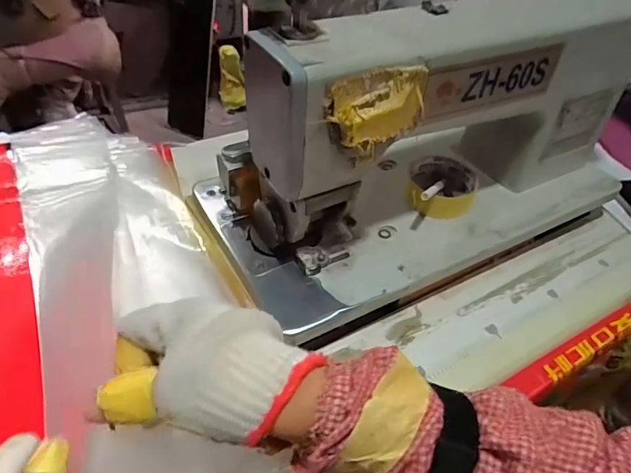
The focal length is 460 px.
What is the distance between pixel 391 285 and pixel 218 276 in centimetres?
17.0

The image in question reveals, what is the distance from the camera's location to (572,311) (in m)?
0.500

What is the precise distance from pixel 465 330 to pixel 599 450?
253 mm

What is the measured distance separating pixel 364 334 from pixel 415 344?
5.2cm

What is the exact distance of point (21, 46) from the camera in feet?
4.251

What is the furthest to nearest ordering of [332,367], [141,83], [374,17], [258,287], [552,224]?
[141,83], [552,224], [258,287], [374,17], [332,367]

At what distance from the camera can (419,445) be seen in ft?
0.723

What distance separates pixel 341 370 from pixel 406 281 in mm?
227

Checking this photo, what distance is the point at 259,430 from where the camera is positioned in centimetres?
22.2

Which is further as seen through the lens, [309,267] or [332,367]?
[309,267]

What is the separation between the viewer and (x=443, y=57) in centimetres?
37.0

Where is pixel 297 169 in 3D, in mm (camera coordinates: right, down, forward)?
(-14, -53, 374)

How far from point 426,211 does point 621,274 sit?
0.247m

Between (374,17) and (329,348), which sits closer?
(374,17)

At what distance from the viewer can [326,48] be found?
34.5cm

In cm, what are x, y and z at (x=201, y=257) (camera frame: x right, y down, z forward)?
(-11.5, 2.2, 47.4)

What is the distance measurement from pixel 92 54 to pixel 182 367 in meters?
1.417

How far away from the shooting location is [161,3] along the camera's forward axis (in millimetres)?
2065

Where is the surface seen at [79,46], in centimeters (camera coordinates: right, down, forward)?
(-67.8, -54.5, 137.9)

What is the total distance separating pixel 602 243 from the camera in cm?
59.8

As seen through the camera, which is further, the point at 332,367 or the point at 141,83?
the point at 141,83

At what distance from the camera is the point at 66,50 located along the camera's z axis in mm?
1353

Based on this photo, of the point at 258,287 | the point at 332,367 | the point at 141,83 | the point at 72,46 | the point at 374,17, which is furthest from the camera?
the point at 141,83
